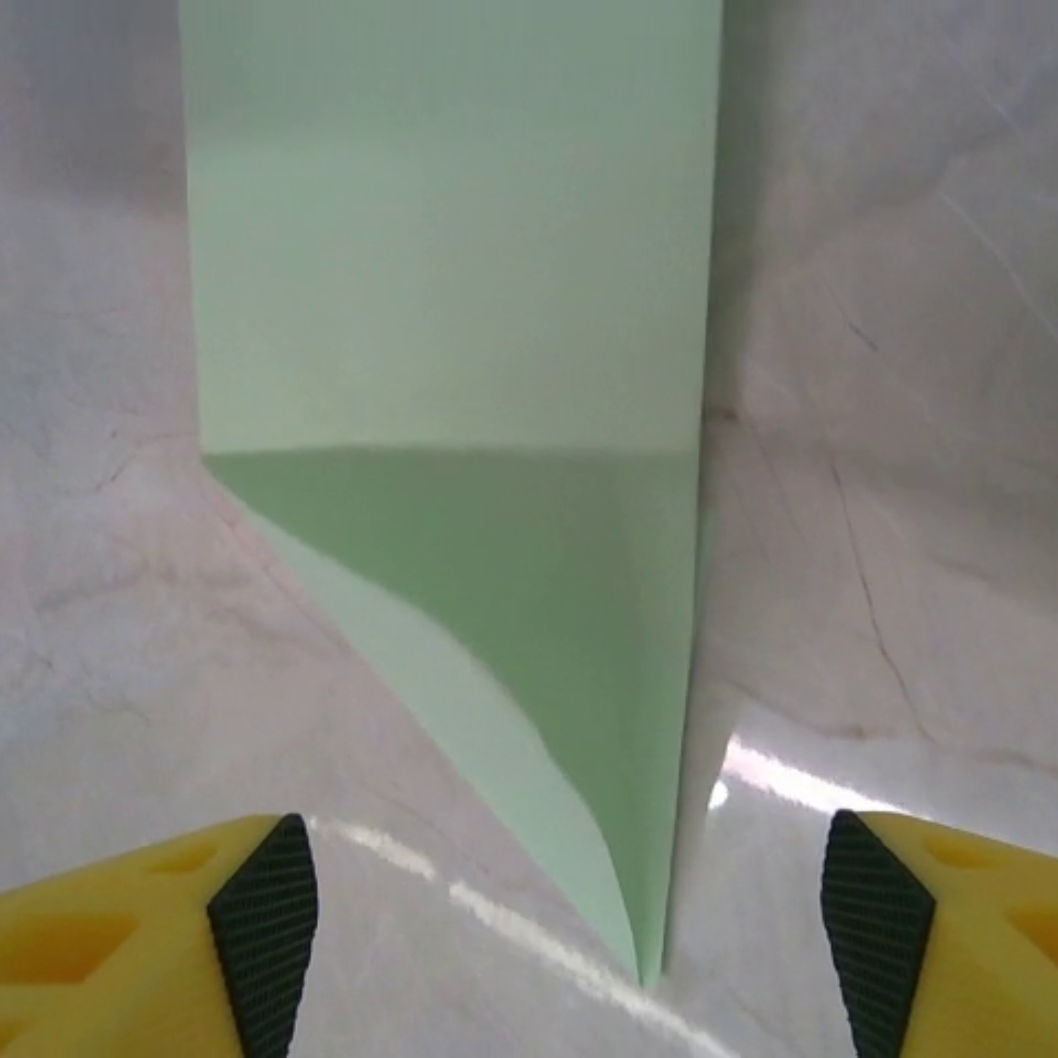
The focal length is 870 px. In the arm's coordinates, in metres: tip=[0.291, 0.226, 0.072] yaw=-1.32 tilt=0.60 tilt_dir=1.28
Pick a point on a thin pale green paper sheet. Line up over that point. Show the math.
Thin pale green paper sheet: pixel (448, 197)
Going straight down, the gripper lands at: (754, 687)
Offset right in the picture ~ -0.058 m
Offset up in the picture ~ 0.085 m
Picture right, in the arm's axes = (cos(yaw), sin(yaw)) = (cos(-1.32), sin(-1.32)) = (0.248, -0.969)
Picture up, in the arm's axes = (-sin(yaw), cos(yaw)) = (0.969, 0.248)
Move = offset right * picture right + offset up * picture up = -0.058 * (0.248, -0.969) + 0.085 * (0.969, 0.248) = (0.068, 0.077) m
Target = tip + move = (0.291, 0.226) + (0.068, 0.077) = (0.359, 0.303) m
Length of the move = sqrt(0.068**2 + 0.077**2) = 0.103 m
Lined up before the move (within 0.02 m)? 0.103 >= 0.02, so no
